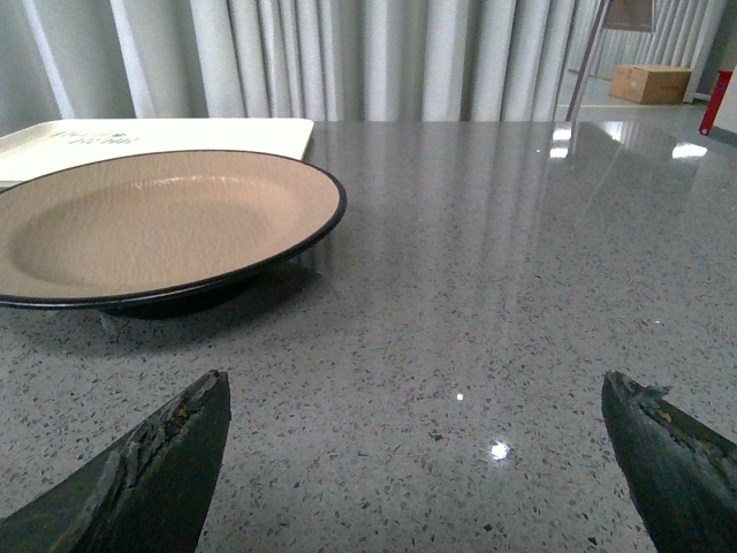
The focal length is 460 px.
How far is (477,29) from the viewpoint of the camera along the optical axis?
2.209ft

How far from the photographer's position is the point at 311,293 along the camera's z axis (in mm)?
281

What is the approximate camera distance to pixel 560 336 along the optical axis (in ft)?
0.795

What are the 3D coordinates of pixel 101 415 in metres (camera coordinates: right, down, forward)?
(-0.114, 0.057, 0.194)

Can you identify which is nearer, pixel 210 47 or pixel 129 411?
pixel 129 411

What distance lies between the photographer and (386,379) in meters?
0.214

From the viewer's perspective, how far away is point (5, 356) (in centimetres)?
22.9

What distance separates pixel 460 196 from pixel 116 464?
39.8cm

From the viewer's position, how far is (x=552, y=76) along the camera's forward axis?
0.680m

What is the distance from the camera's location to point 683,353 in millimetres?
231

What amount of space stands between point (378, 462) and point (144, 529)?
11.5 cm

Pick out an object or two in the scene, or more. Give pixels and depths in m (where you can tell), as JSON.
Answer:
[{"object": "cardboard box", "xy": [651, 83]}, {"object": "cream tray", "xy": [149, 134], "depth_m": 0.618}, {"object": "beige plate", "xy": [149, 219], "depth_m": 0.328}]

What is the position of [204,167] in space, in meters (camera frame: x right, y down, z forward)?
(-0.130, -0.091, 0.362)

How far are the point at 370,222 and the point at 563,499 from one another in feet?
0.848

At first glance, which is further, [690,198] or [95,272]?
[690,198]

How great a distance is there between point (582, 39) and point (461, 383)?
671mm

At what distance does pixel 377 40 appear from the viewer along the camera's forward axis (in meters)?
0.666

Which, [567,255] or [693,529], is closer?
[693,529]
